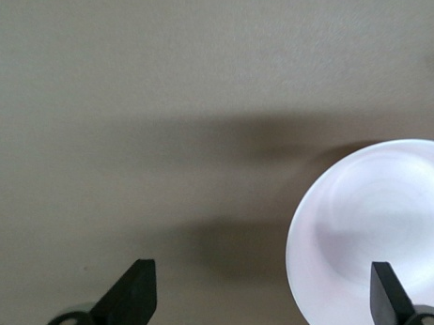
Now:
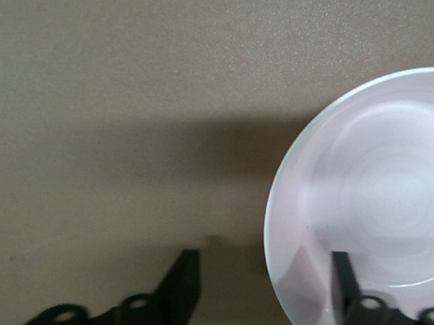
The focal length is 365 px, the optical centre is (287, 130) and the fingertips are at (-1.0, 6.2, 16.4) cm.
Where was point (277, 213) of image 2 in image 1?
[297, 227]
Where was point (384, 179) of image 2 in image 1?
[376, 207]
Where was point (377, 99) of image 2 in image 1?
[372, 151]
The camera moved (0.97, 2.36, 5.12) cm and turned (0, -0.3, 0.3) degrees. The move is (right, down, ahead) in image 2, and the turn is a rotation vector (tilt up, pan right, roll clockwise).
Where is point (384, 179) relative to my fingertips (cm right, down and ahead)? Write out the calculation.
Same point in image 1: (376, 207)
Lens distortion: small
Corrected for the turn = (376, 207) rotated by (0, 0.3, -0.3) degrees = (378, 207)
Disparity in y = 207 − 179 = 28 px
Pixels from centre = 207 − 130 = 77 px
Depth = (focal length × move down − pixels from centre × move ahead) / disparity = (365 × 2.36 − 77 × 5.12) / 28 = (861.4 − 394.24) / 28 = 467.16 / 28 = 16.7 cm
Right of the camera = (x − centre x) × depth / focal length = (384 − 287) × 16.7 / 365 = 4.4 cm
Down from the camera = (y − centre y) × depth / focal length = (179 − 130) × 16.7 / 365 = 2.2 cm
From the fingertips = (right, down, depth) − fingertips = (4.4, 2.2, 16.7) − (-1.0, 6.2, 16.4) = (5.4, -4.0, 0.3) cm
Between the fingers? no
